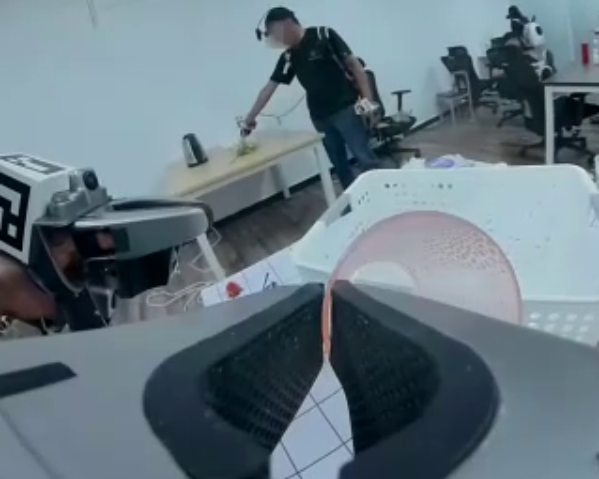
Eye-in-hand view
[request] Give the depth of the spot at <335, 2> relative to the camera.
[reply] 2238 millimeters
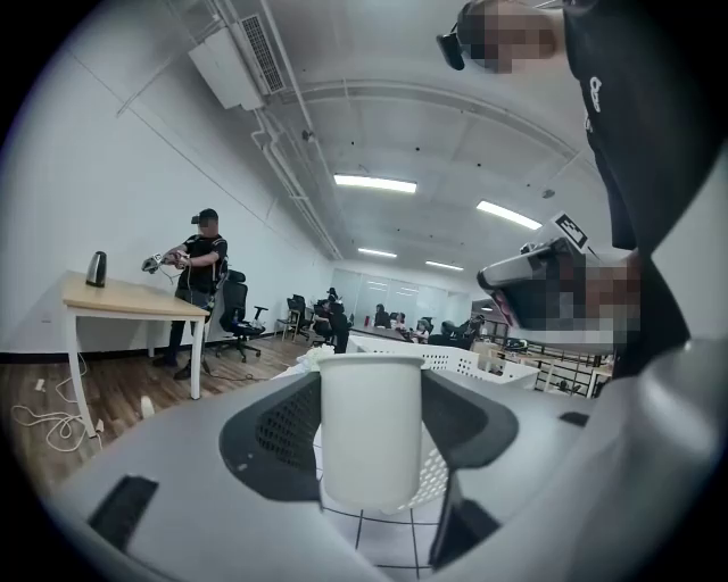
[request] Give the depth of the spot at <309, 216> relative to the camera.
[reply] 3456 millimeters
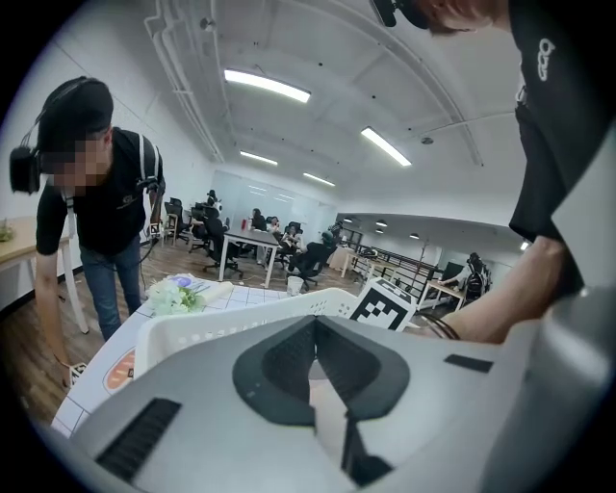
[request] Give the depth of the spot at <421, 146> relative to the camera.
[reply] 2425 millimeters
